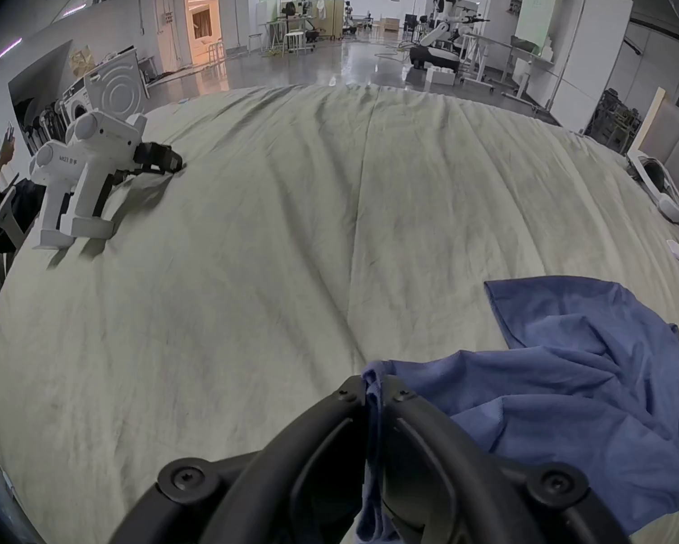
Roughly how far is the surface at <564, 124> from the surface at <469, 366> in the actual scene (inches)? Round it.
About 127 inches.

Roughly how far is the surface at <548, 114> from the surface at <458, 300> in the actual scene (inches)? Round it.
About 145 inches.

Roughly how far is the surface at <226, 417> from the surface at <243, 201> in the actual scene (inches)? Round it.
About 9 inches.

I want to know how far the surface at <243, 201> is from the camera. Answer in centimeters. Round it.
30 centimeters from the camera.

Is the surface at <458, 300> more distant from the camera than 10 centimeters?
Yes

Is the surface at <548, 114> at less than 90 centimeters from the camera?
No

